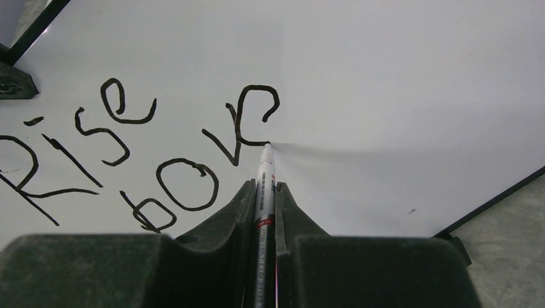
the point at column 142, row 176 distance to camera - 19.6 cm
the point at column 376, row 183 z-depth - 20.7 cm
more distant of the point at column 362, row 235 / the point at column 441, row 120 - The point at column 362, row 235
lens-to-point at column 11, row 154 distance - 18.6 cm
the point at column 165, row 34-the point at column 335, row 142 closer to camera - The point at column 165, row 34
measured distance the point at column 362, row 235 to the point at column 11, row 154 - 25.9 cm
